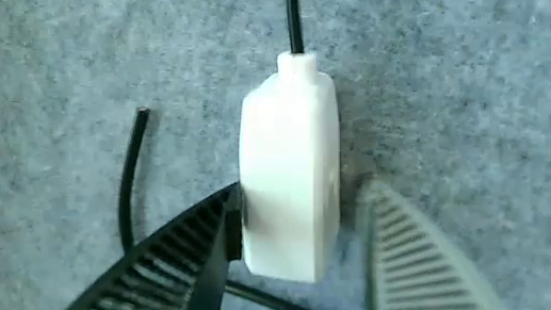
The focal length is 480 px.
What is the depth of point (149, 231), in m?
0.194
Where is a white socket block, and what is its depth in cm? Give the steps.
Position in the image: (291, 169)
Edge pixels: (289, 52), (289, 280)
Apparent size = 280 − 52 = 228 px
True size ≈ 5.7 cm
Depth = focal length × true size / apparent size = 480 × 5.7 / 228 = 12.0 cm
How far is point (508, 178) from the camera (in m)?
0.127
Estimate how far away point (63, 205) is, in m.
0.217
